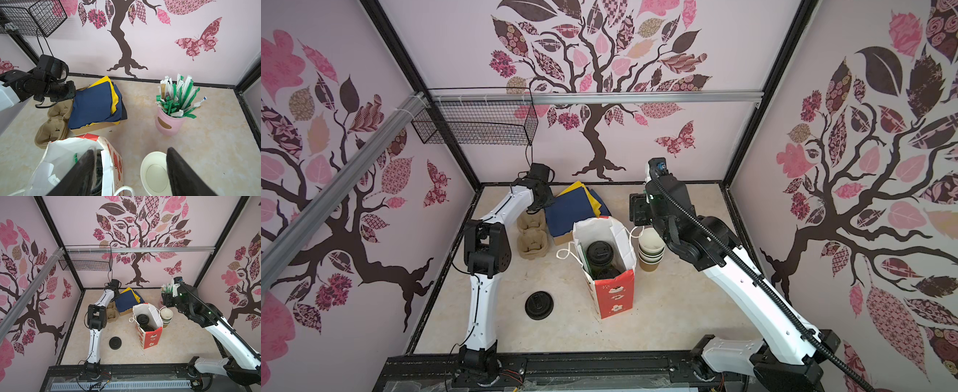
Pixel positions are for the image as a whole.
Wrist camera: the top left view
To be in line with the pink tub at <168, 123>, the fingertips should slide 14 cm right.
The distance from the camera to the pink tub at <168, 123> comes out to 39 cm.
